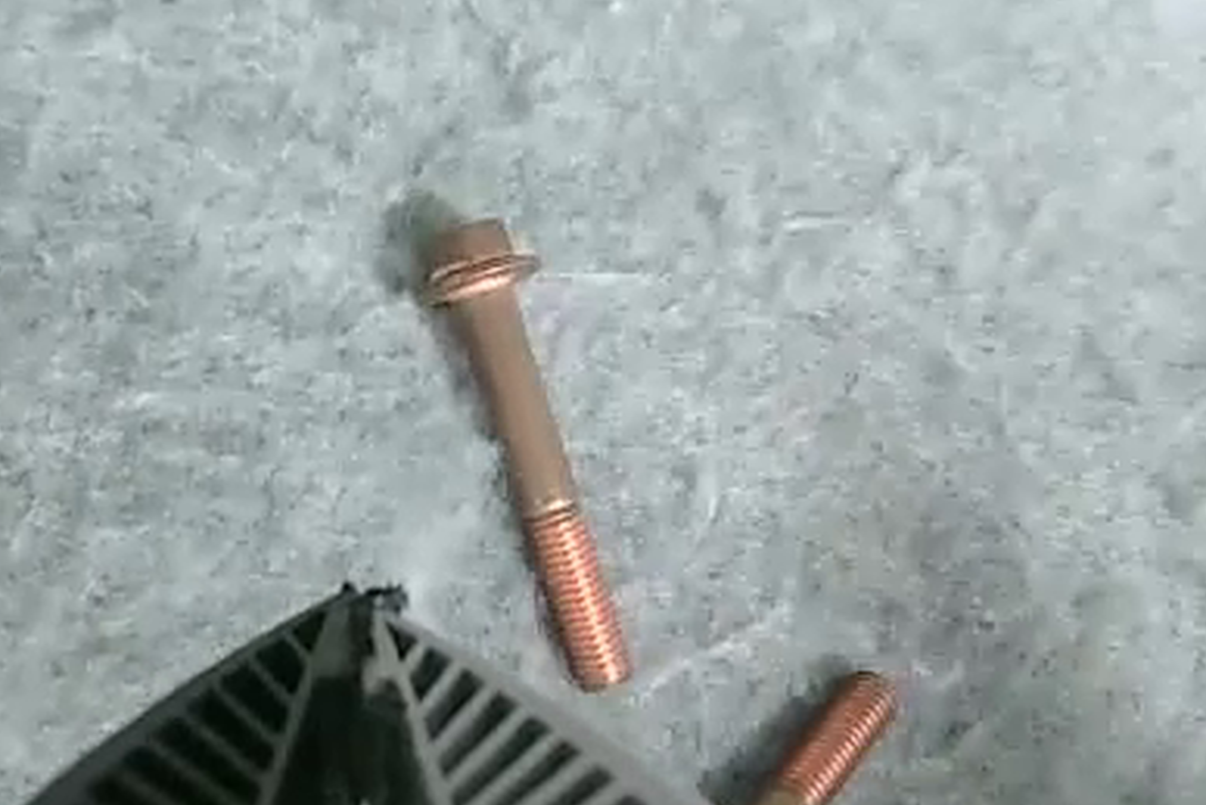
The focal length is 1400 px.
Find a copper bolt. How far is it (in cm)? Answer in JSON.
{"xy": [470, 259], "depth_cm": 21.6}
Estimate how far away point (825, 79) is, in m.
0.271
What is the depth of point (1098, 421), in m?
0.272
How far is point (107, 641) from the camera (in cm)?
19.5
